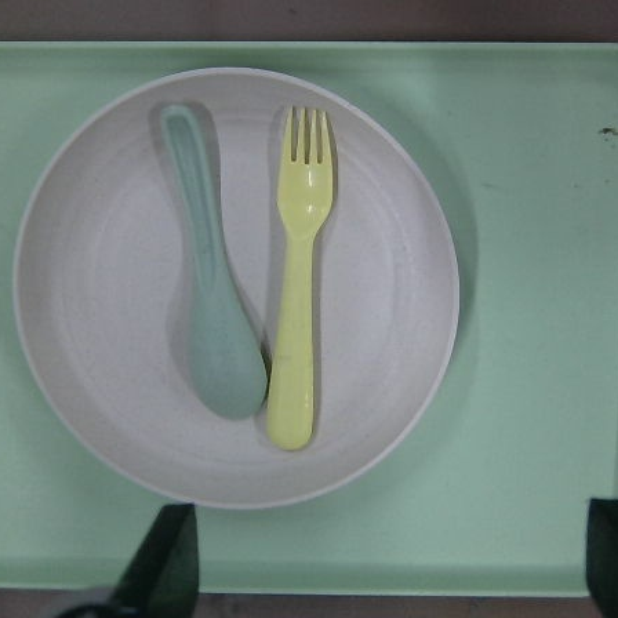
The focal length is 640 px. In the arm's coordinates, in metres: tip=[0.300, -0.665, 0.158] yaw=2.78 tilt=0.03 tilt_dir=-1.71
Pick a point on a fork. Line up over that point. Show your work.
Fork: at (305, 177)
Where the gripper would land: (370, 386)
Gap right in the picture: about -0.028 m
Gap up in the picture: about 0.099 m
Picture right, in the arm's axes = (cos(yaw), sin(yaw)) = (cos(2.78), sin(2.78)) = (-0.935, 0.354)
Picture up, in the arm's axes = (-sin(yaw), cos(yaw)) = (-0.354, -0.935)
Move = gap right * picture right + gap up * picture up = -0.028 * (-0.935, 0.354) + 0.099 * (-0.354, -0.935) = (-0.009, -0.102) m
New position = tip + move = (0.300, -0.665) + (-0.009, -0.102) = (0.291, -0.767) m
Length of the move = sqrt((-0.009)^2 + (-0.102)^2) = 0.102 m
Already lined up (within 0.02 m)? 0.102 >= 0.02, so no
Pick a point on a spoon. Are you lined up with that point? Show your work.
Spoon: at (229, 375)
Where the gripper would land: (370, 386)
Gap right in the picture: about -0.067 m
Gap up in the picture: about 0.007 m
Picture right, in the arm's axes = (cos(yaw), sin(yaw)) = (cos(2.78), sin(2.78)) = (-0.935, 0.354)
Picture up, in the arm's axes = (-sin(yaw), cos(yaw)) = (-0.354, -0.935)
Move = gap right * picture right + gap up * picture up = -0.067 * (-0.935, 0.354) + 0.007 * (-0.354, -0.935) = (0.060, -0.030) m
New position = tip + move = (0.300, -0.665) + (0.060, -0.030) = (0.360, -0.695) m
Length of the move = sqrt(0.060^2 + (-0.030)^2) = 0.067 m
Lined up (within 0.02 m)? 0.067 >= 0.02, so no
